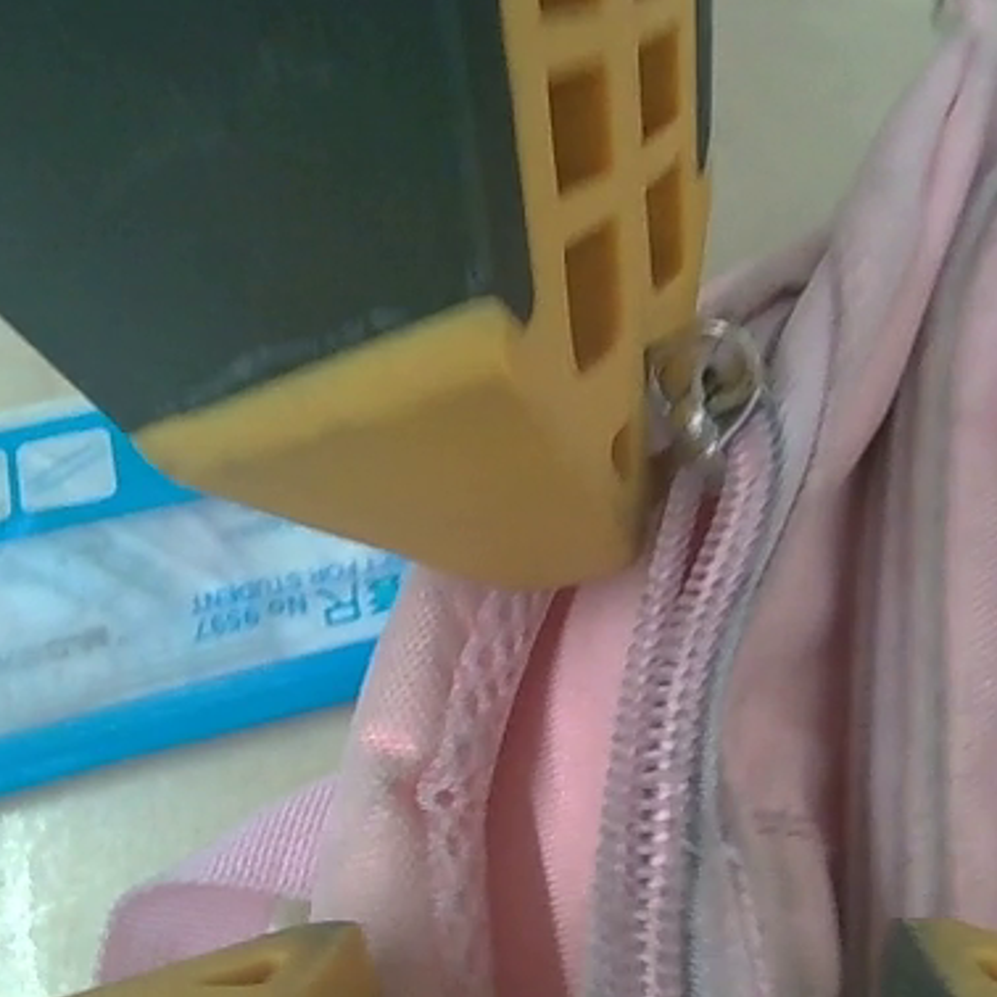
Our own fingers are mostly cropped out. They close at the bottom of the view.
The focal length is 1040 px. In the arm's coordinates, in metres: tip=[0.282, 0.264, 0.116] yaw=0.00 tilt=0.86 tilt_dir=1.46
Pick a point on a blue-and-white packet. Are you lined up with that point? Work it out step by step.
Blue-and-white packet: pixel (22, 626)
Going straight down, the gripper lands at: (629, 969)
Offset right in the image: about -0.108 m
Offset up in the image: about 0.066 m
Image right, in the arm's axes = (cos(yaw), sin(yaw)) = (cos(0.00), sin(0.00)) = (1.000, 0.000)
Image up, in the arm's axes = (-sin(yaw), cos(yaw)) = (0.000, 1.000)
Move = offset right * image right + offset up * image up = -0.108 * (1.000, 0.000) + 0.066 * (0.000, 1.000) = (-0.108, 0.066) m
Goal = tip + move = (0.282, 0.264) + (-0.108, 0.066) = (0.174, 0.330) m
Length of the move = sqrt((-0.108)^2 + 0.066^2) = 0.127 m
Lined up (within 0.02 m)? 0.127 >= 0.02, so no
